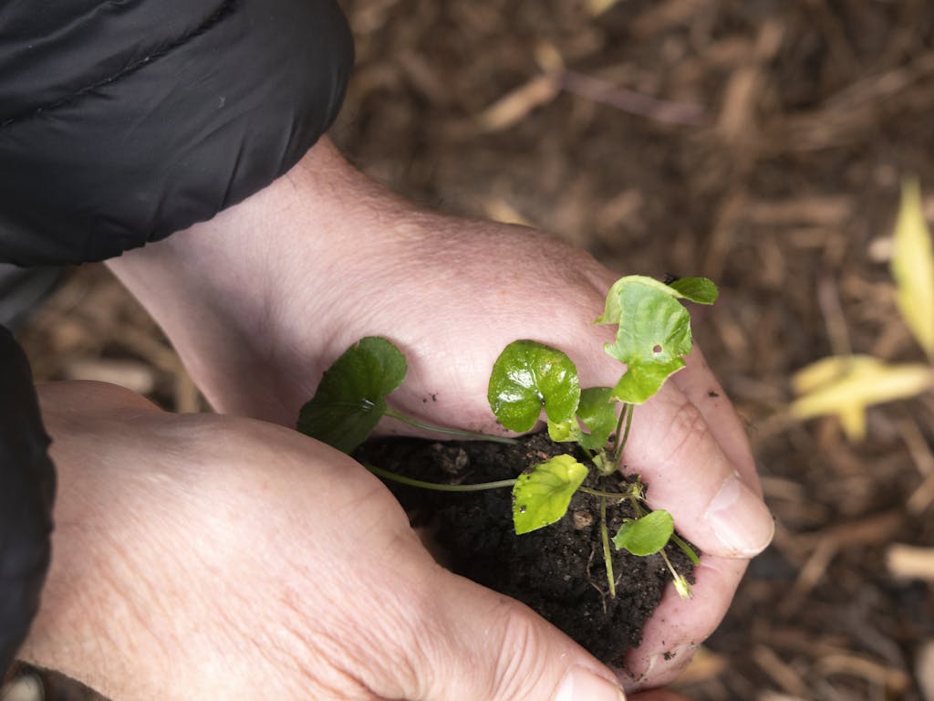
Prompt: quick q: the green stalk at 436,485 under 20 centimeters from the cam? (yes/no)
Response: No.

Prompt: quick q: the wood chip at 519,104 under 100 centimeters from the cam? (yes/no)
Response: Yes.

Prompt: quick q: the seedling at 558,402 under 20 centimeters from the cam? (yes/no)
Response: No.

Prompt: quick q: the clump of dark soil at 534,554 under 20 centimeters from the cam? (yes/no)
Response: No.

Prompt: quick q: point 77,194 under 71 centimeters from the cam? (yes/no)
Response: Yes.

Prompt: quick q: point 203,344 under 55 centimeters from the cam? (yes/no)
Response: Yes.

